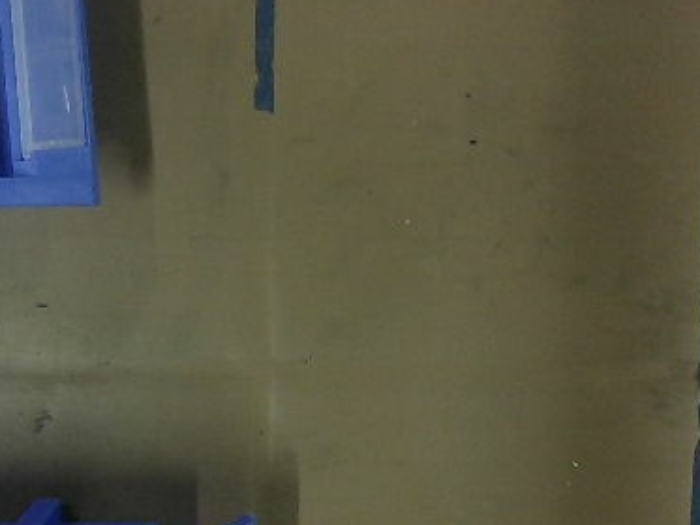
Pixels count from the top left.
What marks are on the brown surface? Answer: It has small dark and pale specks, along with faint smudges and lines.
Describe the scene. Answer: A mostly bare, brownish surface fills the view, with a few specks and smudges on it. Part of a blue object with a pale panel is at the upper left, and bits of something blue show at the bottom left. A strip of dark blue tape comes down from the top edge.
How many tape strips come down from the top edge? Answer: There is one strip coming down from the top edge.
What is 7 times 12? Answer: 84
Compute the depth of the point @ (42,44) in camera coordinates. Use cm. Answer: 35.2 cm
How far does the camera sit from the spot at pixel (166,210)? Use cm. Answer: 44.5 cm
